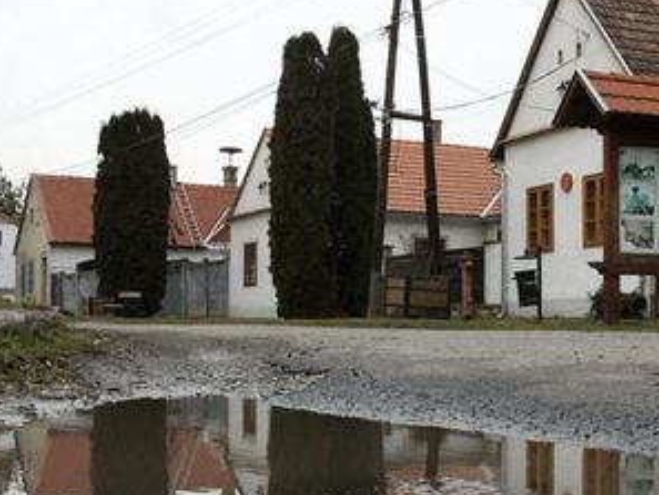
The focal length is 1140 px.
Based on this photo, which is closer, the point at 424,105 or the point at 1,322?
the point at 1,322

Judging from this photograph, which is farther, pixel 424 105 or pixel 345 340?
pixel 424 105

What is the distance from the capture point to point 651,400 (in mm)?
6832

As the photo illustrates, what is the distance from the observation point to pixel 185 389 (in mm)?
9489

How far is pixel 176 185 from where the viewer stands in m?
58.9

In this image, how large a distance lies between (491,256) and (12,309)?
76.5 ft

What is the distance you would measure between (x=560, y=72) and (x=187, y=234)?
97.7 ft

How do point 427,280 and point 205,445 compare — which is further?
point 427,280

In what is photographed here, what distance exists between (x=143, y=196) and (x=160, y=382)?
1367 inches

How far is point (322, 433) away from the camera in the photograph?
255 inches

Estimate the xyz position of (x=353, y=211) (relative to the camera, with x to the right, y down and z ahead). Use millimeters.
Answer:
(771, -1086, 35203)

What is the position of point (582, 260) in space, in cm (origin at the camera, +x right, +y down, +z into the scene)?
(591, 31, 2626)

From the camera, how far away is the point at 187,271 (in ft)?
154

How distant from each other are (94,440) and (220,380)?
3992 mm

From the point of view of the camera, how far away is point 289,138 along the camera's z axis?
33262 millimetres

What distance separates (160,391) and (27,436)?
2923mm

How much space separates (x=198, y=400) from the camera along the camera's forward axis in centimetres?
856

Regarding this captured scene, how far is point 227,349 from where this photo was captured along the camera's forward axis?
13.3m

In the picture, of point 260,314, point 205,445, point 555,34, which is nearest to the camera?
point 205,445

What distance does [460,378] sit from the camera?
28.6ft

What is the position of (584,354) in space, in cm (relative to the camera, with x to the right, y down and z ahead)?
(224, 94, 984)

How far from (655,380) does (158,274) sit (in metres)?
37.4

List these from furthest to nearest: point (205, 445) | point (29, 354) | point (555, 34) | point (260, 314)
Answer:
point (260, 314)
point (555, 34)
point (29, 354)
point (205, 445)
